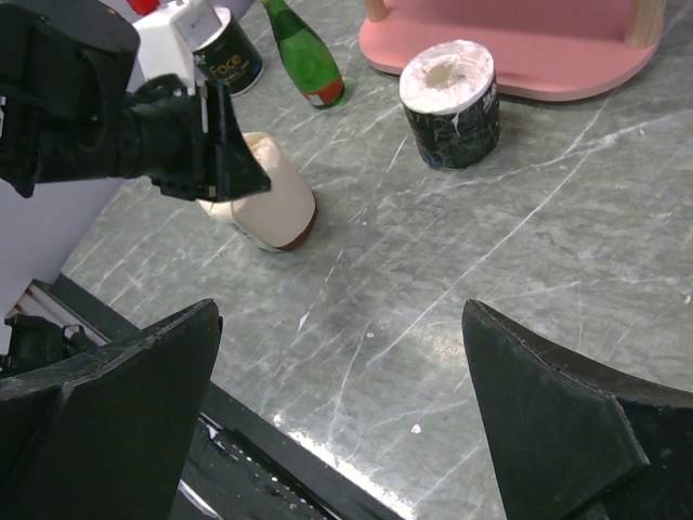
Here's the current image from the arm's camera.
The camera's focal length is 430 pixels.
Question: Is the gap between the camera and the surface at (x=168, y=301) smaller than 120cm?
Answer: yes

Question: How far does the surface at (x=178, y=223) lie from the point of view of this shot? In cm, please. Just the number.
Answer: 66.7

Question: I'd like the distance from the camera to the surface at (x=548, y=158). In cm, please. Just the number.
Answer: 47.1

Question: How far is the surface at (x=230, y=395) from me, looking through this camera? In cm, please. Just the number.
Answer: 50.0

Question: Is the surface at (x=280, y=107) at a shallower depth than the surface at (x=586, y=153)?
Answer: no

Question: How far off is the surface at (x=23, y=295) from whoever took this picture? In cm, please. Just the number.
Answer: 73.6

